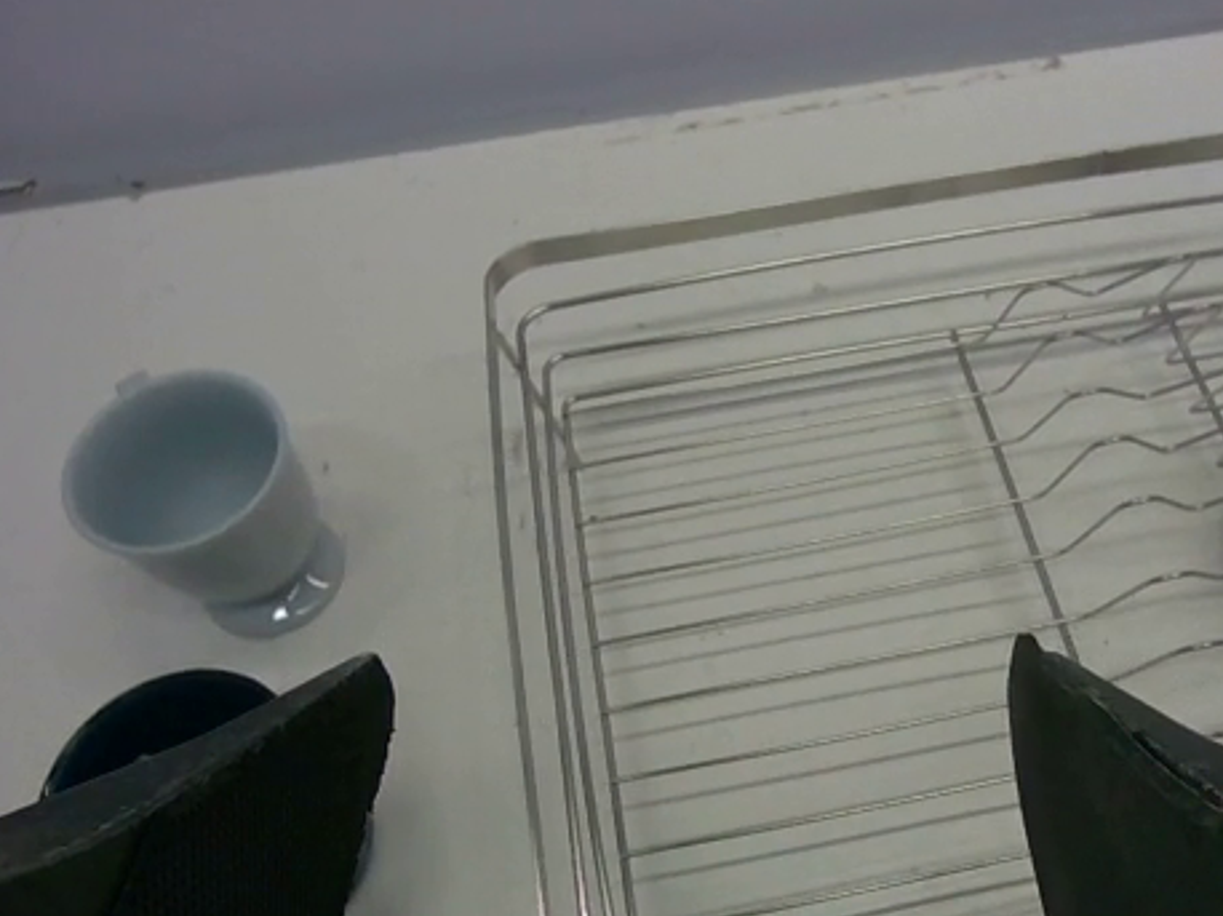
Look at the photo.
**Can you estimate how wide the cup near [185, 476] actually is? (in centimetres)**
about 7.9 centimeters

**Out of the rack and the cup near [185, 476], which is closer in?**
the cup

**real length of the cup near [185, 476]? (in centimetres)**
about 11.7 centimeters

**What distance is there between the cup near [185, 476] and the rack near [837, 444]? (in centimetres)**
about 28.8 centimeters

